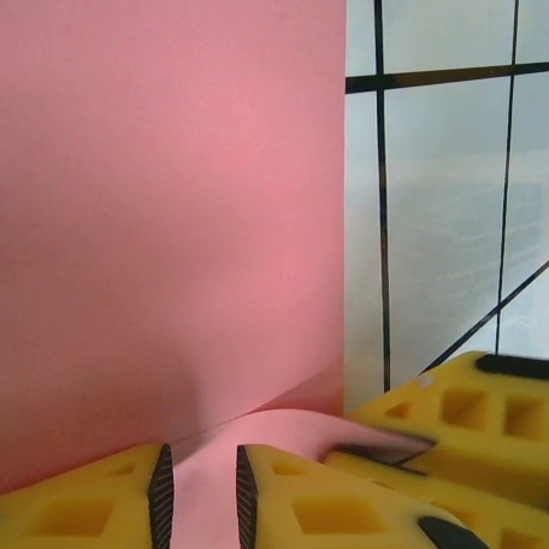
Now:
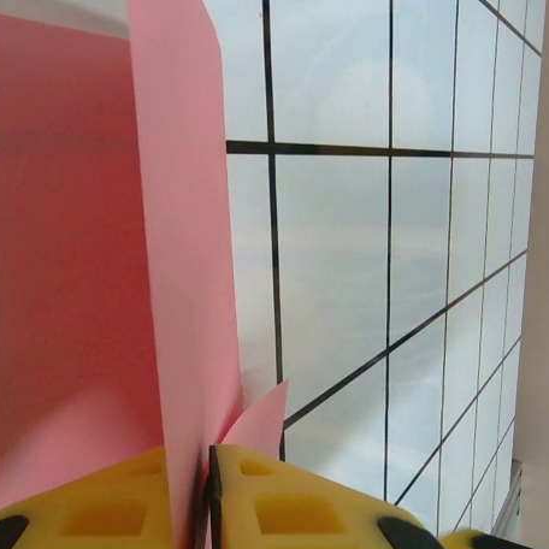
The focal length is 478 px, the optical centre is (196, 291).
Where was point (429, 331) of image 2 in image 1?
[542, 281]
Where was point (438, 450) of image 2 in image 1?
hidden
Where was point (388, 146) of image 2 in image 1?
[510, 62]
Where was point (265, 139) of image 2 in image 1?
[373, 71]
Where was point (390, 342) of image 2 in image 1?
[502, 294]
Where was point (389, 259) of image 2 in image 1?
[505, 201]
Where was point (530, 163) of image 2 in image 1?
out of view
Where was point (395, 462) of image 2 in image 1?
hidden
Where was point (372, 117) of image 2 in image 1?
[495, 26]
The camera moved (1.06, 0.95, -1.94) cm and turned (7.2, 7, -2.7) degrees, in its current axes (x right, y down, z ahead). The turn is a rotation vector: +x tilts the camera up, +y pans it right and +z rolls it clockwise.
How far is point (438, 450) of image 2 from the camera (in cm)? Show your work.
Same point in image 1: hidden, so can't triangulate
Estimated depth ≈ 33.5 cm
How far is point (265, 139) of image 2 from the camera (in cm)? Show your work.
Same point in image 1: (373, 71)
Lens distortion: small
With the camera's turn undone = (373, 71) rotated by (-7.2, -7, 2.7) degrees = (311, 153)
Disparity in x = 311 - 265 = 46 px
Pixels from centre = 311 - 196 = 115 px
Depth = (focal length * move right - pixels from centre * move ahead) / disparity = (478 * 1.06 - 115 * (-1.94)) / 46 = (506.68 - (-223.1)) / 46 = 729.78 / 46 = 15.9 cm
